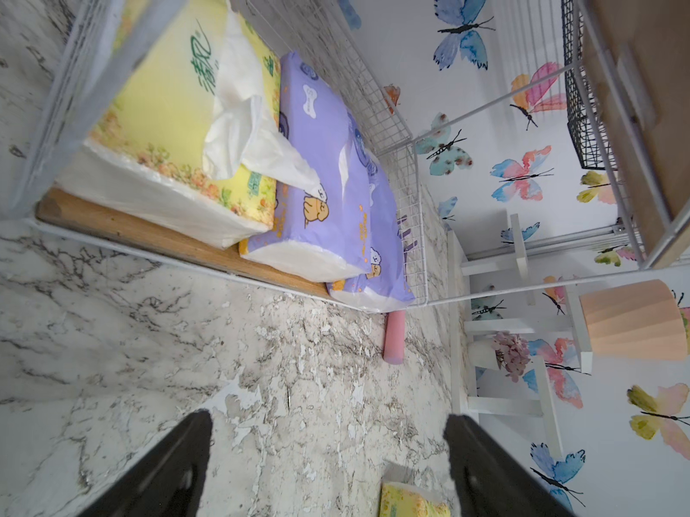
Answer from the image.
Distance of the spot at pixel (658, 149) from camera < 10 cm?
No.

From where this photo was taken, how far away is the spot at pixel (70, 463)?
Around 11.9 cm.

Tell me the distance between the camera and the spot at pixel (239, 294).
Somewhere near 21.0 cm.

How far does the spot at pixel (400, 410) lie from the point of view of this shot?
About 39.3 cm from the camera.

From where the camera sits, does the spot at pixel (418, 26) lie nearer than the spot at pixel (378, 253)?
No.

How long would a straight line from the spot at pixel (239, 294) to the spot at pixel (400, 410) be?
About 29.1 cm, straight-line.

How far would I have to move to get from the spot at pixel (374, 291) to the spot at pixel (70, 463) in a straight line?
Roughly 21.9 cm in a straight line.

